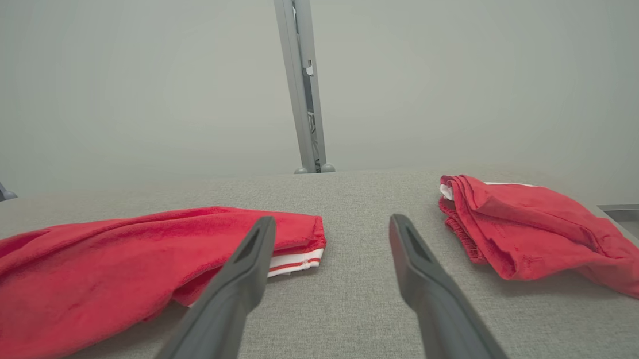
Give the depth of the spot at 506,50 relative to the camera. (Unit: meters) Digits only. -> 0.614
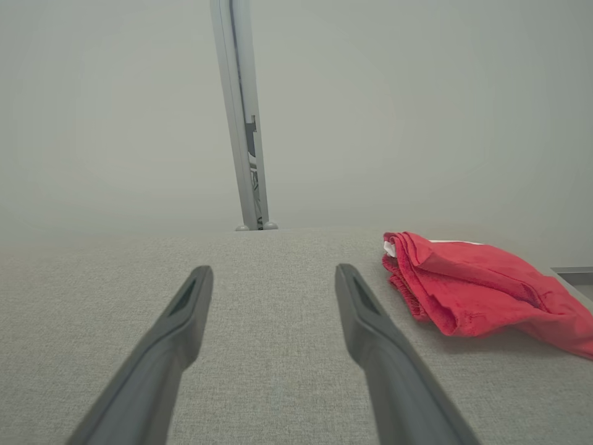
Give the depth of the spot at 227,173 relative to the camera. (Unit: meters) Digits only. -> 0.739
